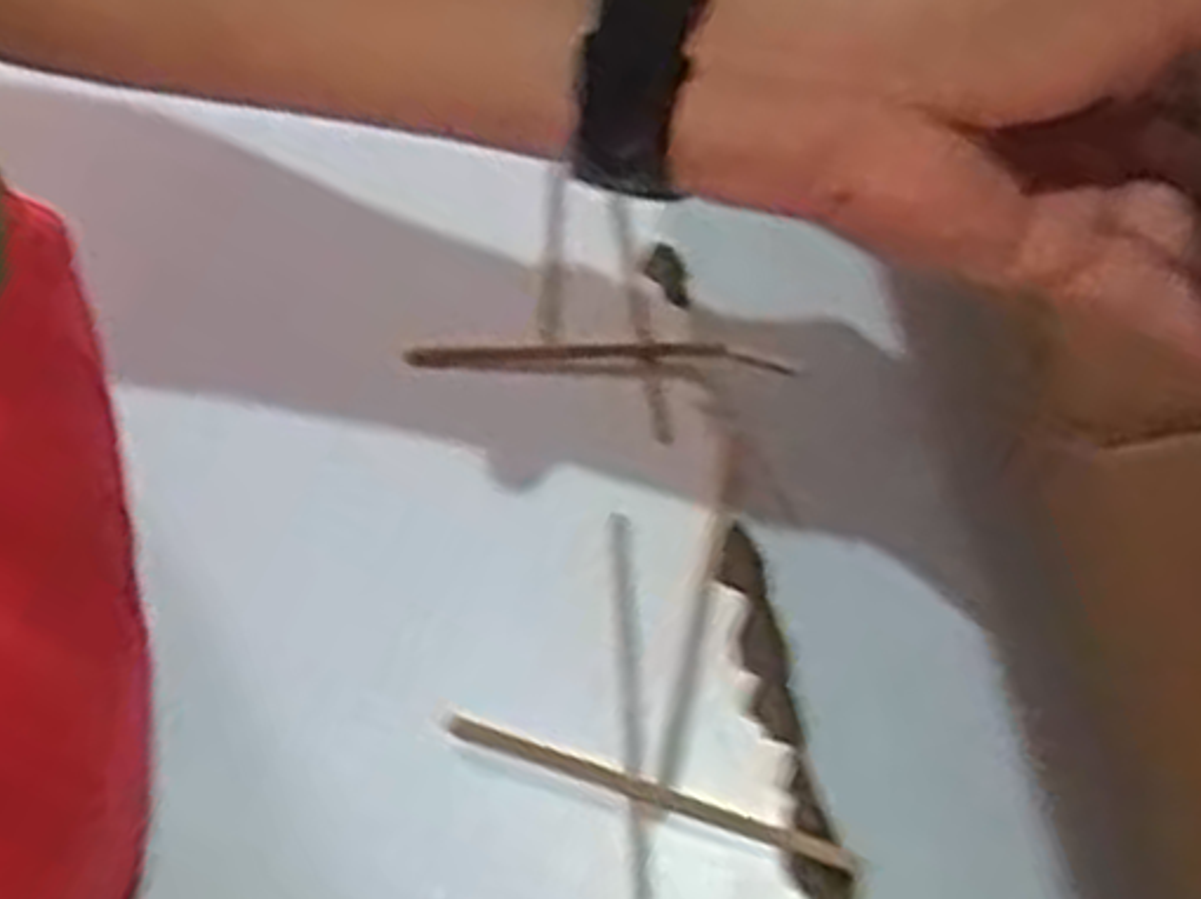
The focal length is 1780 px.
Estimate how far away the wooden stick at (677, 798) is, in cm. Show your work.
Edges: (443, 720), (856, 866)
True span ~ 10.9 cm
Span in the image = sqrt((856 - 443)**2 + (866 - 720)**2) = 438 px
Depth = focal length * true span / span in the image = 1780 * 10.9 / 438 = 44.3 cm
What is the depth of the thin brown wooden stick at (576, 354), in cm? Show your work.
Edges: (402, 352), (777, 359)
True span ~ 10.2 cm
Span in the image = sqrt((777 - 402)**2 + (359 - 352)**2) = 375 px
Depth = focal length * true span / span in the image = 1780 * 10.2 / 375 = 48.4 cm
